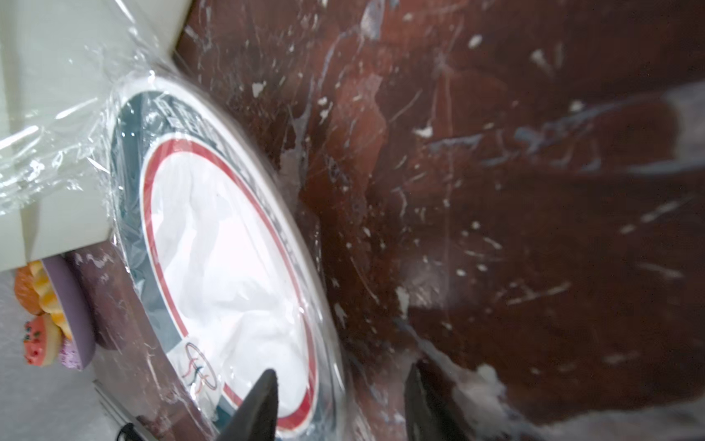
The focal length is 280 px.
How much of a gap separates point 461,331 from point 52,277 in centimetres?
52.8

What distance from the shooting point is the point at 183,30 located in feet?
0.404

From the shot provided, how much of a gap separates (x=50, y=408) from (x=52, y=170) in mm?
677

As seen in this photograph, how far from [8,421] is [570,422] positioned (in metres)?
0.846

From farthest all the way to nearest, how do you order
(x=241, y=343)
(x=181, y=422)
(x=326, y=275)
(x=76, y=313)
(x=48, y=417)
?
(x=48, y=417) > (x=76, y=313) > (x=181, y=422) > (x=241, y=343) > (x=326, y=275)

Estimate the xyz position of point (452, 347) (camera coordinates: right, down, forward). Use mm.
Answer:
(30, 36, 86)

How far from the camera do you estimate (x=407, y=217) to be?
0.084 m

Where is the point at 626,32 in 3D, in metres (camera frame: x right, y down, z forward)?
(0.049, -0.031, 0.053)

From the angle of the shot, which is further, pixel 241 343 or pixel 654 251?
pixel 241 343

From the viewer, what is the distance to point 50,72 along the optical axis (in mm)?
108

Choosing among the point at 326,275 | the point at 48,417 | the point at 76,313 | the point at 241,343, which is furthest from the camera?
the point at 48,417

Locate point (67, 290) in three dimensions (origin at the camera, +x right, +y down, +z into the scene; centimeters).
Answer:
(-40.0, 9.2, 37.2)

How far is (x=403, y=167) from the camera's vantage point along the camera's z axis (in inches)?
3.20

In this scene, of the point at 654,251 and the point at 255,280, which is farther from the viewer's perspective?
the point at 255,280

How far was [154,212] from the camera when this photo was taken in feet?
0.513

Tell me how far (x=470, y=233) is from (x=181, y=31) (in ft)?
0.478

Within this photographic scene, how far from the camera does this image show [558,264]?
0.066 metres

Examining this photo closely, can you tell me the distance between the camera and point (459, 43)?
6.7 centimetres

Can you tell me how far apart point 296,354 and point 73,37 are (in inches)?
5.76

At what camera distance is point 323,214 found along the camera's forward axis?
0.102 meters

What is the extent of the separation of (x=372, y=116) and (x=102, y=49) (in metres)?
0.118

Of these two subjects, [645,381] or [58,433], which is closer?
[645,381]

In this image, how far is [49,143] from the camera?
13.1cm
